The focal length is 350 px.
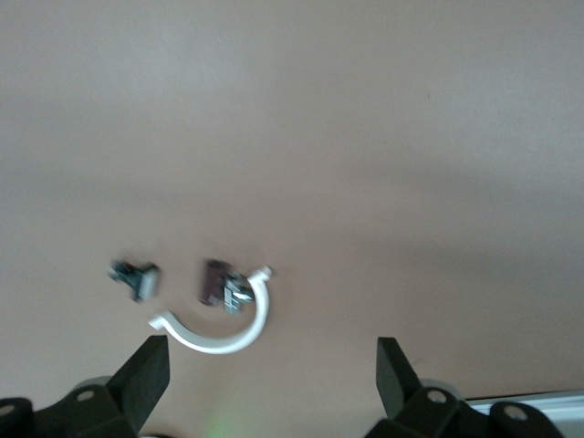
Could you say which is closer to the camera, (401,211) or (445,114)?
(445,114)

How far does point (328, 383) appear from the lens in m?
0.560

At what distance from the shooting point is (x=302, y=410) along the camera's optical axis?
1.901ft

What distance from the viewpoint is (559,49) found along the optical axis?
1.318 ft

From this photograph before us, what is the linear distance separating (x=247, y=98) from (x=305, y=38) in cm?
9.7

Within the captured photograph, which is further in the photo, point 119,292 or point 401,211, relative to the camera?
point 119,292

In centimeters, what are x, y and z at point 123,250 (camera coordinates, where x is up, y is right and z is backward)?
(-4.0, -25.0, -51.4)

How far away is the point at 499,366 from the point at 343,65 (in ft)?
1.610

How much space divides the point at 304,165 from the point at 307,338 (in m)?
0.263

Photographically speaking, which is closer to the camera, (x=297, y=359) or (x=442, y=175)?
(x=442, y=175)

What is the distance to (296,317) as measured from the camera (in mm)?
528

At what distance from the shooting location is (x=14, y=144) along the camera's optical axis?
477 mm

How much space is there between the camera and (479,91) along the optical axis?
0.420m

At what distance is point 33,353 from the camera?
0.580 meters

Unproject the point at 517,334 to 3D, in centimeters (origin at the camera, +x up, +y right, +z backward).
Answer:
(-16.3, 32.7, -51.4)

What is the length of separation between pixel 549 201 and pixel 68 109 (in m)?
0.637

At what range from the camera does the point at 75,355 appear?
576mm
